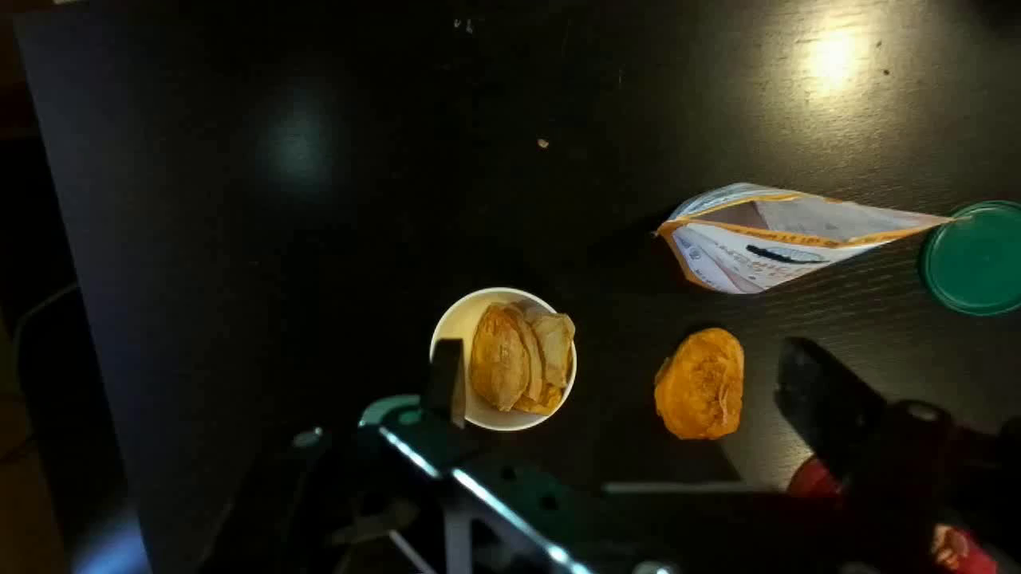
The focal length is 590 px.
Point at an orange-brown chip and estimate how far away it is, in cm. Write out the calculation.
Position in the image: (699, 377)
Edge pixels: (698, 332), (698, 438)
Size in pixels = 438 - 332 = 106 px
Actual size ≈ 9.3 cm
Depth = focal length · actual size / size in pixels = 590 · 9.3 / 106 = 51.8 cm
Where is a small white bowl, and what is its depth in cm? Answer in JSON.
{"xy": [519, 419], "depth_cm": 46.7}
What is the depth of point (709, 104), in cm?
45.6
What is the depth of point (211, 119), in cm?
52.2
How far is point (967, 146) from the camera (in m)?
0.434
